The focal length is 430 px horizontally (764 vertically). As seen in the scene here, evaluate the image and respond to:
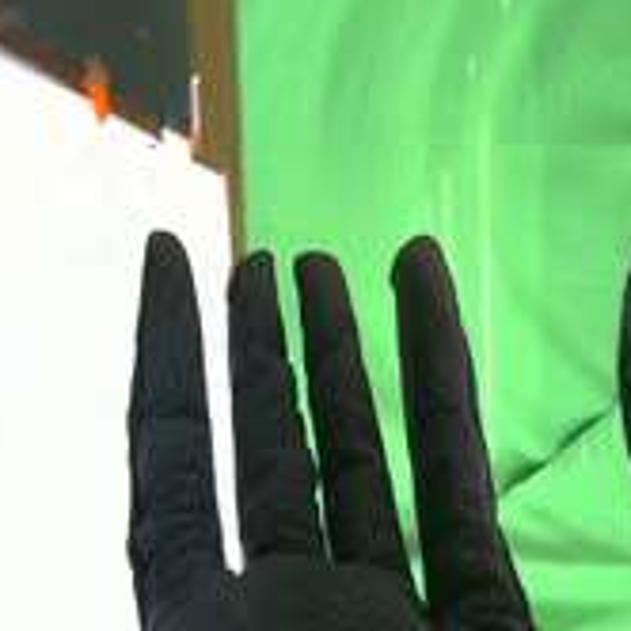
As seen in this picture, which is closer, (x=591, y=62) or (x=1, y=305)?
(x=1, y=305)

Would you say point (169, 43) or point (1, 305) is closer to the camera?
point (1, 305)

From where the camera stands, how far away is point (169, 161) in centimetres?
29.3

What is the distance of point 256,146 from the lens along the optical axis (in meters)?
1.29

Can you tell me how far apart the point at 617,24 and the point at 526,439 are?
0.71 metres

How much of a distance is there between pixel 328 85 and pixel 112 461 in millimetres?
1119

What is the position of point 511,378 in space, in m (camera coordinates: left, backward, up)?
(-0.568, -1.209, -0.102)

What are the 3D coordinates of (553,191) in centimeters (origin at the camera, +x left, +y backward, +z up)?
(-67.7, -118.1, 19.9)

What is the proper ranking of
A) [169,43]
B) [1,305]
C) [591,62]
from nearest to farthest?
[1,305] < [169,43] < [591,62]

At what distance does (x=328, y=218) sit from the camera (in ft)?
4.15

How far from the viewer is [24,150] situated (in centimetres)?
17.8

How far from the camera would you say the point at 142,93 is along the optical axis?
10.37 inches

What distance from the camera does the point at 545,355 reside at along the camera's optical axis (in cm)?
119.4

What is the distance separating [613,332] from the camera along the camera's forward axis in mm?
1170

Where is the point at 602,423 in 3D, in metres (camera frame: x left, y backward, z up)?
(-0.833, -1.187, -0.177)

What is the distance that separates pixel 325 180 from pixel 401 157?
8.79 inches

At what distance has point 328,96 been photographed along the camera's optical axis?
125.3 centimetres

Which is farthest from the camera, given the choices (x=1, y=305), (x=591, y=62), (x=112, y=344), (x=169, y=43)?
(x=591, y=62)

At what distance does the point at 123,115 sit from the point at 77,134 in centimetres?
3.8

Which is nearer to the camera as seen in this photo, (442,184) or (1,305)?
(1,305)

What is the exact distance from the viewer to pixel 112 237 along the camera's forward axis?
0.23 meters

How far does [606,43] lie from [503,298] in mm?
498

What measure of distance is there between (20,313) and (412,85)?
3.863ft
